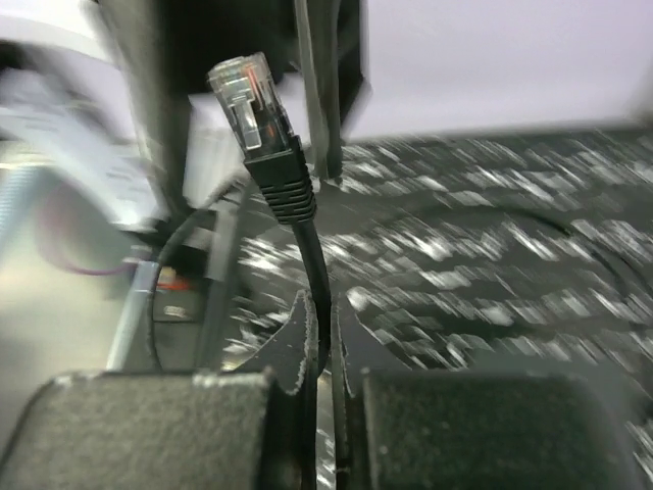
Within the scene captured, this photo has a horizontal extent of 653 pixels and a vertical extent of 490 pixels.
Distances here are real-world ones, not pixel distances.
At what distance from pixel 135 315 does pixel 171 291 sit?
0.209 ft

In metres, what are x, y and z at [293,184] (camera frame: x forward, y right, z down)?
(0.103, -0.010, -0.017)

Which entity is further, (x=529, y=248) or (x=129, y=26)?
(x=529, y=248)

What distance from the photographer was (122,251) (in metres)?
0.674

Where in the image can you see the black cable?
(312, 245)

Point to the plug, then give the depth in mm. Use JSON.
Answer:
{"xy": [253, 97], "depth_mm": 91}

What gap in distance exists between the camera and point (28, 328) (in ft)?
2.033

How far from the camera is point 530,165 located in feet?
2.115

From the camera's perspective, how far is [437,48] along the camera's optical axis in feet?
2.073

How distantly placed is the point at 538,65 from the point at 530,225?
10.74 inches

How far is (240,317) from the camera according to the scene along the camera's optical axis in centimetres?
57.7

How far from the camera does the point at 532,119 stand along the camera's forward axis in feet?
2.288

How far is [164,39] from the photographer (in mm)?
137

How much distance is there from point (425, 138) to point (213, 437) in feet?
2.390

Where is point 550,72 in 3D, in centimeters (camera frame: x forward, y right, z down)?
(65.4, 36.4, -29.1)

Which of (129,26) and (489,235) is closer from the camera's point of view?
(129,26)

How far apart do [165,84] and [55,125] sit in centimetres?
36.3

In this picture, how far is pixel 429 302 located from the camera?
548mm

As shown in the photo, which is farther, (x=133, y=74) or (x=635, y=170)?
(x=635, y=170)
